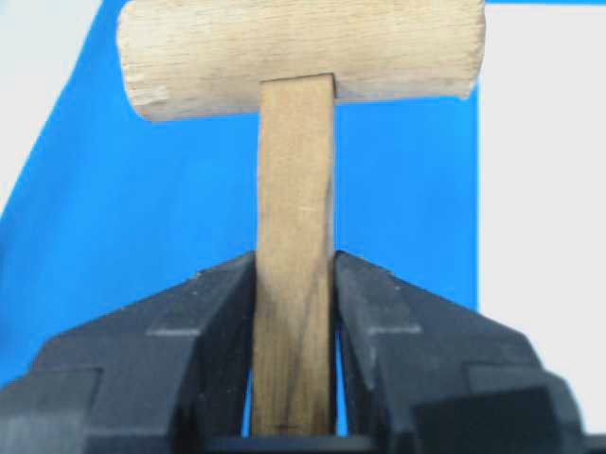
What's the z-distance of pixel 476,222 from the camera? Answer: 13.4in.
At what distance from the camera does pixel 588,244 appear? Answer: 12.7in.
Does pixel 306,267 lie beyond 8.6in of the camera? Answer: No.
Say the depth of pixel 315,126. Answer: 5.3in.
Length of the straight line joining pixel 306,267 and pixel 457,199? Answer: 9.5in.
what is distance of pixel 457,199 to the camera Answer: 13.7in.
